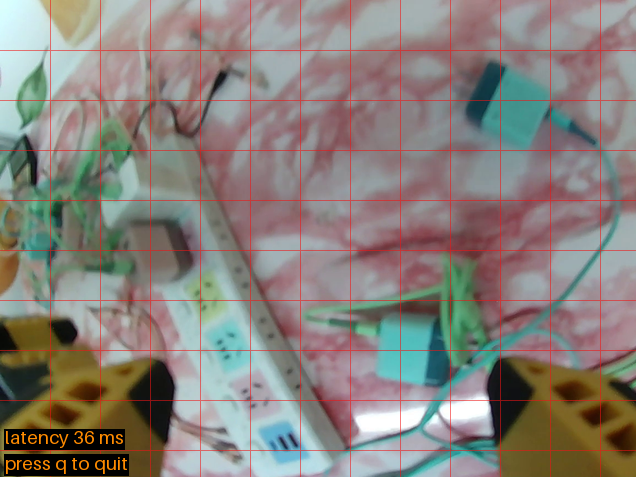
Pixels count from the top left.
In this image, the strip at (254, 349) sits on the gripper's left.
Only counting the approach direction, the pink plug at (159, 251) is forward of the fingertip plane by 15 centimeters.
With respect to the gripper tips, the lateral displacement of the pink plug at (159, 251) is 13 centimeters left.
